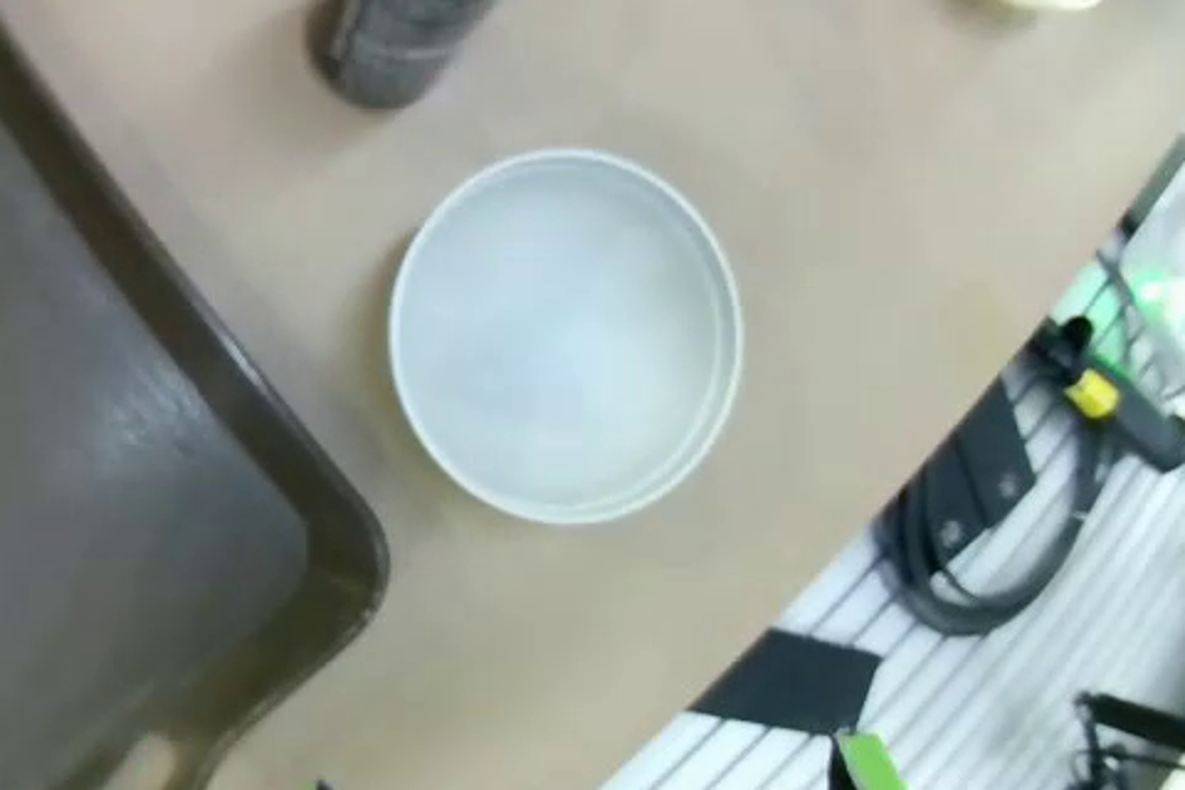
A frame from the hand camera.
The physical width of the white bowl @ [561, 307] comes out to 5 inches.
